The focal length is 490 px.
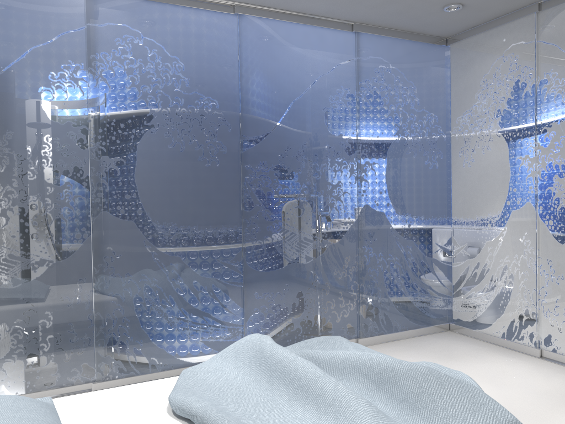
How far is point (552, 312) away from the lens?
12.3 feet

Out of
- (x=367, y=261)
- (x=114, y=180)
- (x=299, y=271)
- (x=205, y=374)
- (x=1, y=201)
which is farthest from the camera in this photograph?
(x=367, y=261)

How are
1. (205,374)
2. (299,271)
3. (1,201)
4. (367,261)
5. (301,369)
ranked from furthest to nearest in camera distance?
(367,261)
(299,271)
(1,201)
(205,374)
(301,369)

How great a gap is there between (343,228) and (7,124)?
8.42 ft

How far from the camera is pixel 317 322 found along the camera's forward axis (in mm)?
4021

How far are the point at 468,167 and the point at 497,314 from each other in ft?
4.26

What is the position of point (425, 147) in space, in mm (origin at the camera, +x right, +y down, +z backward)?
(1312, -589, -4482)

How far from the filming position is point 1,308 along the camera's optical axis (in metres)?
3.05

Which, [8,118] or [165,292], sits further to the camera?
[165,292]

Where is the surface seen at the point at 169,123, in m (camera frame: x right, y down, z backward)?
(-0.81, -0.62, -3.47)

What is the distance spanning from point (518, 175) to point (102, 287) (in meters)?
3.28

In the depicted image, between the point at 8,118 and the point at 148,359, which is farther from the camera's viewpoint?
the point at 148,359

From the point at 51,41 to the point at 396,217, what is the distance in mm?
2995

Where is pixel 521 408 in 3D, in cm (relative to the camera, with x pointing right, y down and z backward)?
(143, 118, -293)

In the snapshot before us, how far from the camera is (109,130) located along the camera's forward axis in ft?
10.8

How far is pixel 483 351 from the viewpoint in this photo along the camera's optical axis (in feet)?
13.2

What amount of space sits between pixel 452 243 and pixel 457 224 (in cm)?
19

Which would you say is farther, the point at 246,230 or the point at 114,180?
the point at 246,230

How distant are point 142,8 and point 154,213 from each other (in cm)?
142

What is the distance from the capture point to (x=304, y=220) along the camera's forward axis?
13.0 feet

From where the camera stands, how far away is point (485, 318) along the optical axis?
427cm

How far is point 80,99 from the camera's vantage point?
3236 millimetres

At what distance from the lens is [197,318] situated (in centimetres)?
359
